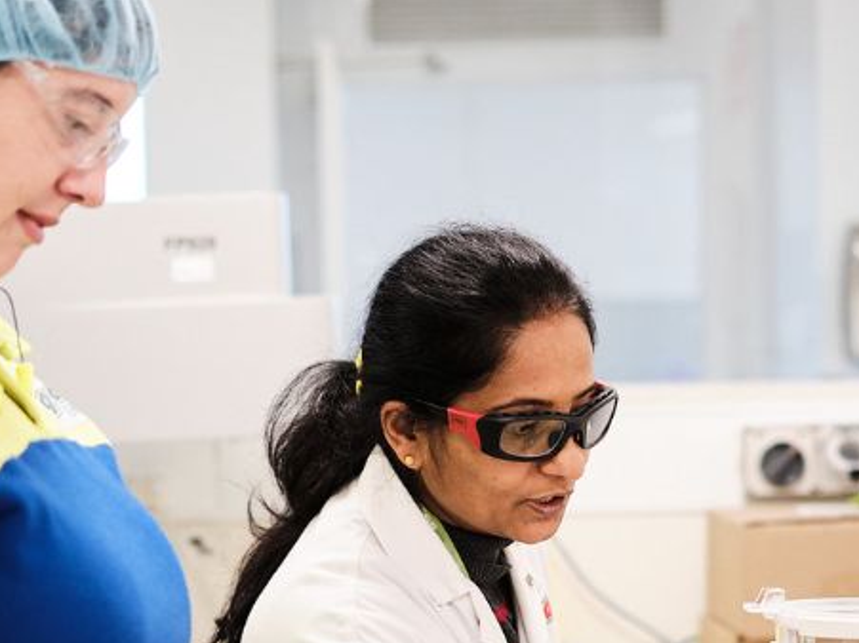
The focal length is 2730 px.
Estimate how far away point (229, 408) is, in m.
3.173
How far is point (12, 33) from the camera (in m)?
1.758
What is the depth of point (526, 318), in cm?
232.4
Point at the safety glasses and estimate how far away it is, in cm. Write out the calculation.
Pixel: (534, 428)
Endpoints: (450, 430), (614, 421)
Apparent size = √((614 - 450)² + (430 - 421)²) = 164 px
Actual size ≈ 13.9 cm
Depth = focal length × actual size / apparent size = 2730 × 13.9 / 164 = 231.4 cm
